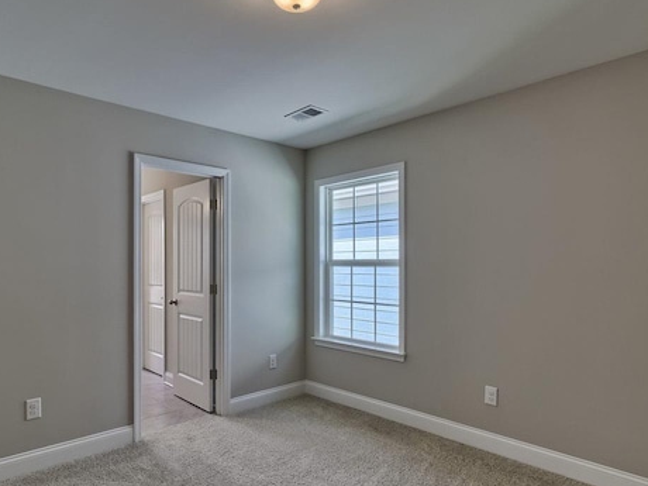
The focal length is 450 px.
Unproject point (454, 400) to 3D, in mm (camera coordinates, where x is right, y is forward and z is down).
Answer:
(933, 3275, 1143)

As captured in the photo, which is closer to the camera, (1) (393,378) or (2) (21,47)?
(2) (21,47)

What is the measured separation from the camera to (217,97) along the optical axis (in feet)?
9.90

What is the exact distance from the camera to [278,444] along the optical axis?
3.11 m

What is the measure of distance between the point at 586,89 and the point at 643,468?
2.12 m

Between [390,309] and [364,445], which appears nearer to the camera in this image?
[364,445]

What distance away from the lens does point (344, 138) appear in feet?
13.3

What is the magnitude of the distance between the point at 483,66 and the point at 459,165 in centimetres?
77

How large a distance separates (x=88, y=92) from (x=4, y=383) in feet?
6.23

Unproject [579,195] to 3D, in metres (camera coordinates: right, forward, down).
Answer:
(1.49, 2.75, -0.28)

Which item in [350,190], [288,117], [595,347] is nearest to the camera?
[595,347]

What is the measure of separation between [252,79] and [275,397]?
2.75 m

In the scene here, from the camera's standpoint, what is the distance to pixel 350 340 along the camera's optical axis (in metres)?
4.04

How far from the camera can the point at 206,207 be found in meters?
3.84

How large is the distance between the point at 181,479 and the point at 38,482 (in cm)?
82

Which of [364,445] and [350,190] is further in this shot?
[350,190]

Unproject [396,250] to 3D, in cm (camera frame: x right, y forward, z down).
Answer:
(58, 370, 6)

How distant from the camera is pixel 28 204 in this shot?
268 centimetres

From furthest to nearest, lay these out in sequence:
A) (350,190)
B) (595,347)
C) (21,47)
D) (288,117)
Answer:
1. (350,190)
2. (288,117)
3. (595,347)
4. (21,47)

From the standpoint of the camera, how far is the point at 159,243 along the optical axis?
4924mm

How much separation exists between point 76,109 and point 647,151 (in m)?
3.40

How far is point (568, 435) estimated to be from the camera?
2.74 metres

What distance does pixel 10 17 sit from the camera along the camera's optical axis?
2003 millimetres
